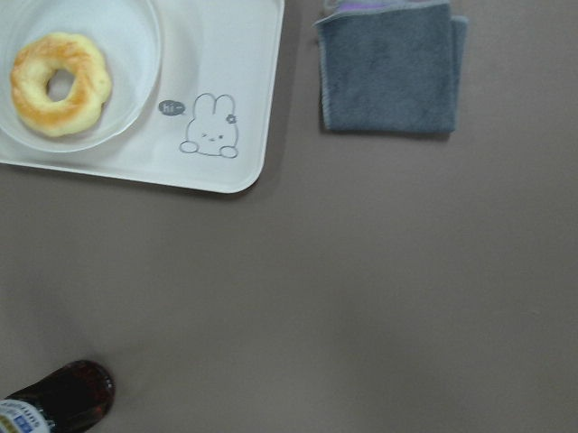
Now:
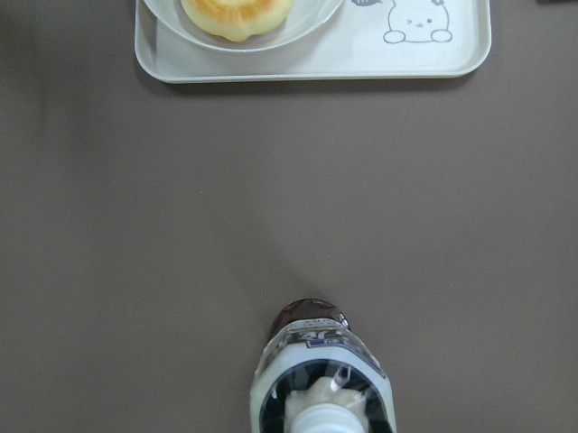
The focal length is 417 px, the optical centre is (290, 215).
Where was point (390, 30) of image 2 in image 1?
[187, 140]
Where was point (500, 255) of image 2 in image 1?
[242, 350]
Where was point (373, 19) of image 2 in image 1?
[174, 128]
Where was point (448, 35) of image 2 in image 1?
[234, 152]
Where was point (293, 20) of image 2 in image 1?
[107, 121]
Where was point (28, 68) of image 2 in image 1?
out of view
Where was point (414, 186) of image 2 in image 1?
[183, 279]
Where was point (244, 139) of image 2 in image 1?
[57, 217]
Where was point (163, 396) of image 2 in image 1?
out of view
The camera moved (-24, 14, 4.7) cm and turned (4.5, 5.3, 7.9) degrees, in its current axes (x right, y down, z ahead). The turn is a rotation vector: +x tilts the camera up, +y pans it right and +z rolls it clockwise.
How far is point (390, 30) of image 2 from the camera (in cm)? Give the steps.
Same point in image 1: (187, 140)
Lens distortion: small
Corrected for the turn = (187, 140) rotated by (-4.5, -5.3, -7.9) degrees = (139, 189)
Disparity in x = 139 − 390 = -251 px
Pixels from centre = 139 − 290 = -151 px
Depth = (focal length × move right − pixels from centre × move ahead) / disparity = (417 × (-24) − (-151) × 4.7) / (-251) = (-10008 − (-709.7)) / (-251) = -9298.3 / (-251) = 37.0 cm
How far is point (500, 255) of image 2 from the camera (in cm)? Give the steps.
Same point in image 1: (242, 350)
Lens distortion: small
Corrected for the turn = (242, 350) rotated by (-4.5, -5.3, -7.9) degrees = (223, 398)
Disparity in x = 223 − 500 = -277 px
Pixels from centre = 223 − 290 = -67 px
Depth = (focal length × move right − pixels from centre × move ahead) / disparity = (417 × (-24) − (-67) × 4.7) / (-277) = (-10008 − (-314.9)) / (-277) = -9693.1 / (-277) = 35.0 cm
